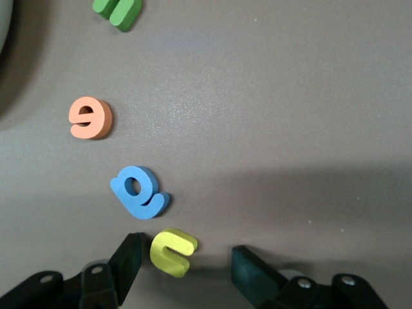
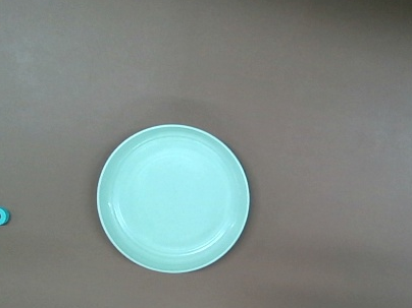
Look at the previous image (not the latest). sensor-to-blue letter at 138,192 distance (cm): 15.3
